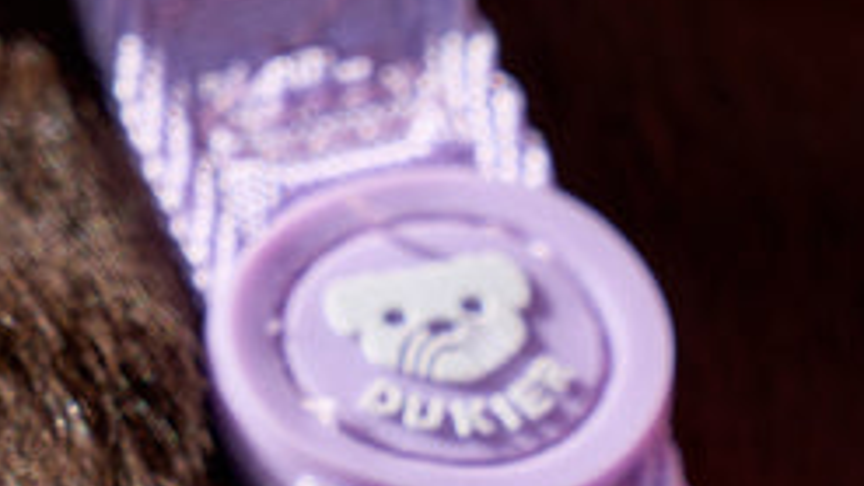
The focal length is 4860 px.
### How far off is the round logo patch located at column 442, row 347 from whoever took this picture? Round it.
0.26 m

